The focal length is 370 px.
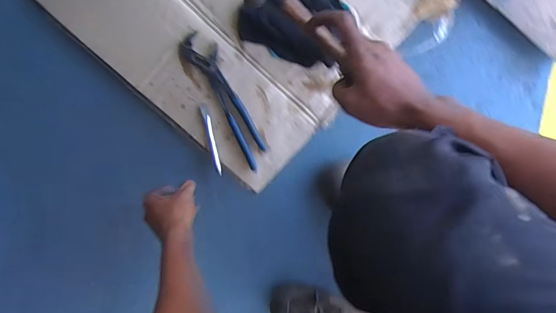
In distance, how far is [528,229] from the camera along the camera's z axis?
0.684 feet

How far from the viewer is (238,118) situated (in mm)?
668

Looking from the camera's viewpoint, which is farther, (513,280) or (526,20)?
(526,20)

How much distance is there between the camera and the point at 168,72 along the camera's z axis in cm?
66.1

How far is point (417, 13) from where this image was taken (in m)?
0.63

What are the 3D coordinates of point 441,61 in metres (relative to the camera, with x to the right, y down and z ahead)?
(0.295, -0.172, 0.676)

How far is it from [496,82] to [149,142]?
671mm

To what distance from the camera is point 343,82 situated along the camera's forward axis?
1.514 ft

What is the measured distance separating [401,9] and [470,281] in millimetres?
553

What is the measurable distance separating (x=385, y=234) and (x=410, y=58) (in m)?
0.51

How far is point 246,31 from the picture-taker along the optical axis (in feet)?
2.12

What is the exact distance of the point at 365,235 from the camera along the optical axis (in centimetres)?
25.0

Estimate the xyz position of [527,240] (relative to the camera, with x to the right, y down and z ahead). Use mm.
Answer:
(135, 45, 206)

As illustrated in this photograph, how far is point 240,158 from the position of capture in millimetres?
679

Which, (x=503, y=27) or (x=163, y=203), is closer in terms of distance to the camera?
(x=163, y=203)

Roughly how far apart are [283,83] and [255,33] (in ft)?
0.33

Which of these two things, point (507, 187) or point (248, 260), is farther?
point (248, 260)

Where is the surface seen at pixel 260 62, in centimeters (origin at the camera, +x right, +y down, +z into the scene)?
(-3.3, -17.0, 66.7)

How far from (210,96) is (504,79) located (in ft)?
1.74

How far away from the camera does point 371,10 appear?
644 millimetres

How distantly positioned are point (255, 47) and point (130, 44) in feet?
0.72

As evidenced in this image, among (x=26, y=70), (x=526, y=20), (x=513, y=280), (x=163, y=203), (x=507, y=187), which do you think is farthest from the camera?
(x=26, y=70)

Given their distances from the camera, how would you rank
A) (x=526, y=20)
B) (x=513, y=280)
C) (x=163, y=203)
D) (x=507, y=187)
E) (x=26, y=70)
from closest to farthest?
(x=513, y=280) → (x=507, y=187) → (x=163, y=203) → (x=526, y=20) → (x=26, y=70)
